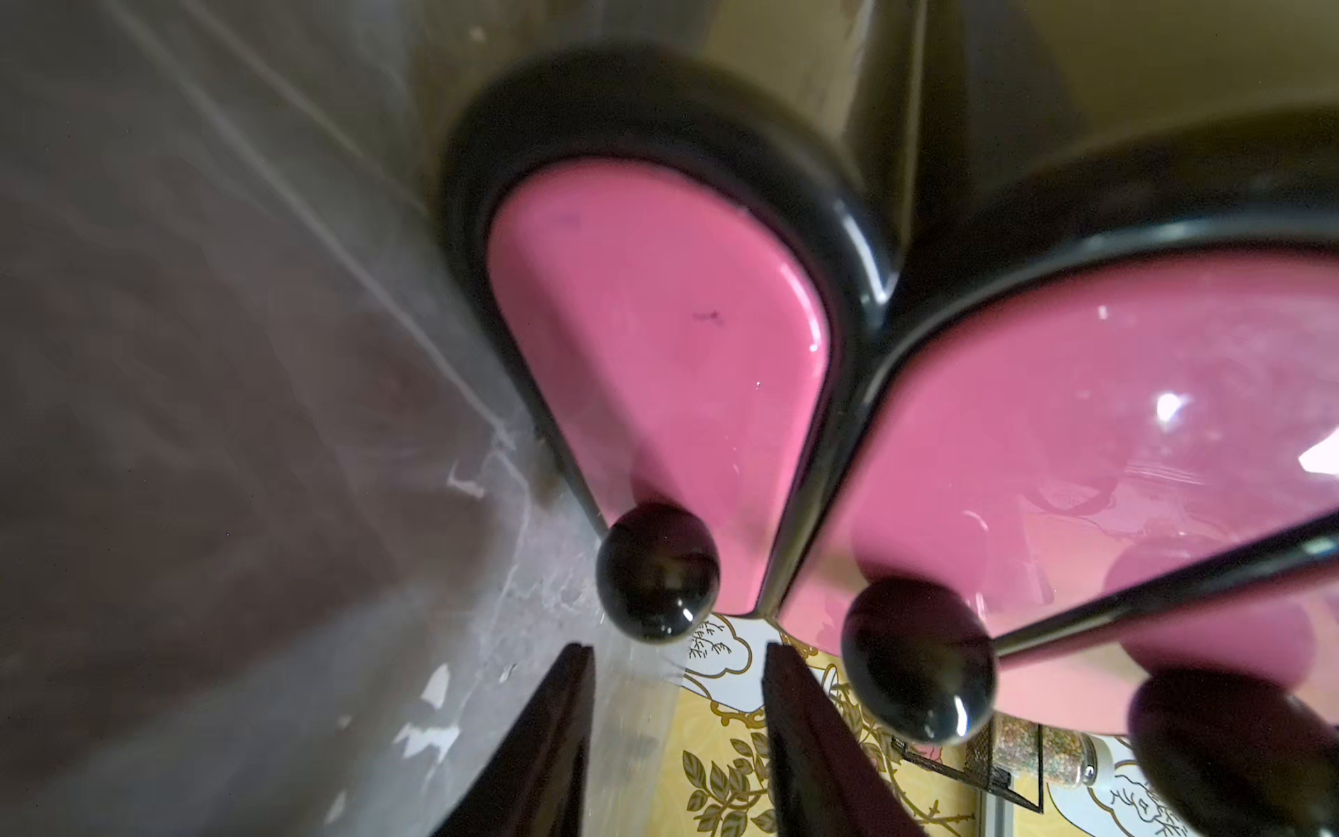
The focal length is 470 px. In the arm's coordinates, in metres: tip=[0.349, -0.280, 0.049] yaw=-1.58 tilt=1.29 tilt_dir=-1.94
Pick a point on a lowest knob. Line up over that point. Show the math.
Lowest knob: pixel (655, 571)
Spot straight below the gripper: (489, 605)
Gap right in the image: about 0.016 m
Gap up in the image: about 0.004 m
Image right, in the arm's axes = (cos(yaw), sin(yaw)) = (cos(-1.58), sin(-1.58)) = (-0.009, -1.000)
Image up, in the arm's axes = (-sin(yaw), cos(yaw)) = (1.000, -0.009)
Move = gap right * image right + gap up * image up = 0.016 * (-0.009, -1.000) + 0.004 * (1.000, -0.009) = (0.004, -0.016) m
Goal = tip + move = (0.349, -0.280) + (0.004, -0.016) = (0.353, -0.296) m
Distance to move = sqrt(0.004^2 + (-0.016)^2) = 0.016 m
Lined up before the move (within 0.02 m)? 0.016 < 0.02, so yes
